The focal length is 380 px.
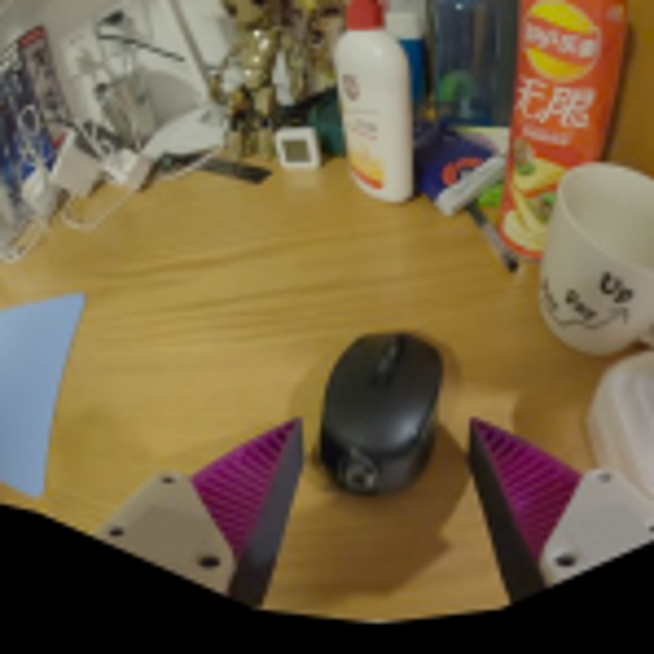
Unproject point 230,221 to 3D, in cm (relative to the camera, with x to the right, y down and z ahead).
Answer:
(-9.3, -9.6, 34.6)

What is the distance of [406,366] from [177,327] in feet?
0.589

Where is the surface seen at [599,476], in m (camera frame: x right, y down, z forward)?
(0.085, 0.053, 0.094)

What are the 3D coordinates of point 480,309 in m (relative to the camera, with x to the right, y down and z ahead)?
(0.102, -0.010, 0.242)

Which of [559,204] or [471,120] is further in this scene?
[471,120]

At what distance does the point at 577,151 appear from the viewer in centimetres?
17.3

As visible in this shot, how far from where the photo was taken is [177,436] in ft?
0.756

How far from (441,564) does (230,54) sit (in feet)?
1.720

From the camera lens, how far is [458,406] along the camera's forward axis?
0.209 meters

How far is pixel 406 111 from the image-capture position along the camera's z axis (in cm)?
24.5

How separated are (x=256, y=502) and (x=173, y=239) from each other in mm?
306

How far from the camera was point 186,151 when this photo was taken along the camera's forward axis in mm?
433

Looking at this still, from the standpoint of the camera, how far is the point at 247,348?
0.853 feet

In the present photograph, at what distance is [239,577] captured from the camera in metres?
0.077

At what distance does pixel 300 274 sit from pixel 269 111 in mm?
213

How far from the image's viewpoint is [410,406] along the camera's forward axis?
0.588 feet

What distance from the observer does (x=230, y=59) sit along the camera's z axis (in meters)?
0.375

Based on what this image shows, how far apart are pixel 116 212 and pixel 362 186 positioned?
1.011 feet

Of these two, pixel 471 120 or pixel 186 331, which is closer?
pixel 186 331

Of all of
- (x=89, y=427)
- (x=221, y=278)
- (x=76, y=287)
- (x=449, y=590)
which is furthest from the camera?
(x=76, y=287)

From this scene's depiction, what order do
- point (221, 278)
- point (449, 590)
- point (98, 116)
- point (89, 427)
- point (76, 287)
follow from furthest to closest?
point (98, 116)
point (76, 287)
point (221, 278)
point (89, 427)
point (449, 590)

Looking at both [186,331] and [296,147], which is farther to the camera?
[296,147]

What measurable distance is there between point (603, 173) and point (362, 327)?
0.188 meters
